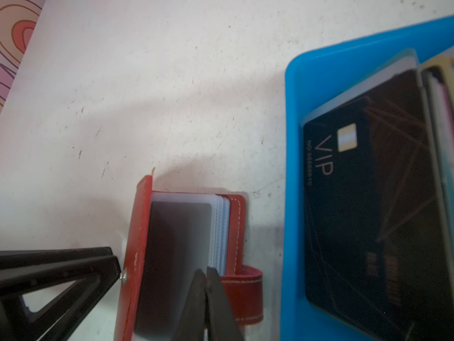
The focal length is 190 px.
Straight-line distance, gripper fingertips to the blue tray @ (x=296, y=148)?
7.4 cm
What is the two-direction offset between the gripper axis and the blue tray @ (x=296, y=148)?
4.3 cm right, 5.7 cm up
